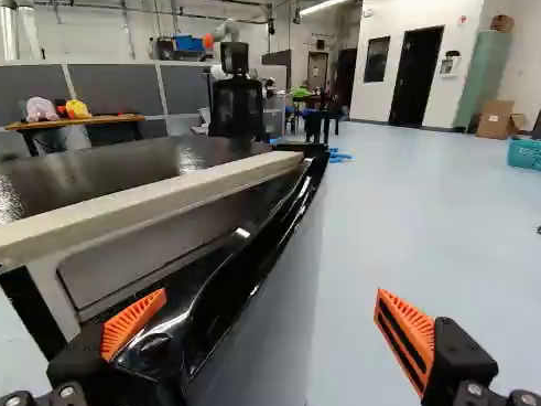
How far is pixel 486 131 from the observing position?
17.436 feet

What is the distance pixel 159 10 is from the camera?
20.839 ft

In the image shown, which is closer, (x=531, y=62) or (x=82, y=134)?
(x=82, y=134)

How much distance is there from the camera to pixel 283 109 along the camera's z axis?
3.98 metres

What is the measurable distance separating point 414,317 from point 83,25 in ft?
24.82

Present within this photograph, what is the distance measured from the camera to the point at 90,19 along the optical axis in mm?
5667

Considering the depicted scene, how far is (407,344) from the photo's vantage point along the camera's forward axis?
0.13 m

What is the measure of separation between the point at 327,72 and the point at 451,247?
772.6 cm

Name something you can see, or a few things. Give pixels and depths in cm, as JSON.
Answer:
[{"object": "cardboard box", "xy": [498, 117], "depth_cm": 515.0}, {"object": "teal basket", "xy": [534, 156], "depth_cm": 331.3}]

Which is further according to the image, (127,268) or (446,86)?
(446,86)

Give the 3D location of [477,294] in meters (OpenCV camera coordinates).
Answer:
(1.036, 0.454, 1.262)

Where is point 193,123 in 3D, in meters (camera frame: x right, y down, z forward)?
(-0.925, -0.942, 3.311)

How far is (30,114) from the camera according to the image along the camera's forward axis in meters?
2.22

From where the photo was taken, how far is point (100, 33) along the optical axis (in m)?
5.84

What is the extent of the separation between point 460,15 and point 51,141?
704.5 cm

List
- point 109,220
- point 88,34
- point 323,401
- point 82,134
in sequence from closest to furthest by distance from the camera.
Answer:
point 109,220, point 323,401, point 82,134, point 88,34

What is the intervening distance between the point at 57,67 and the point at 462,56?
6.63m

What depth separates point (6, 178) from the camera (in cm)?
34.9
